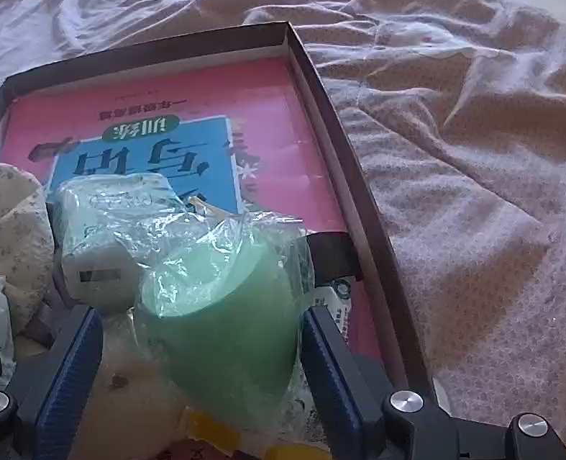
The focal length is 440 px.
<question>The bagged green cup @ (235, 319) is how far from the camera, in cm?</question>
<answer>10.3 cm</answer>
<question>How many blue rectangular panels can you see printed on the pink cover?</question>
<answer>There is one blue panel on the pink cover.</answer>
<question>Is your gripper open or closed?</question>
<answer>Your gripper is open, with its jaws apart.</answer>
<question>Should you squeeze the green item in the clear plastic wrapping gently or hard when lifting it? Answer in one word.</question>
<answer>Gently</answer>
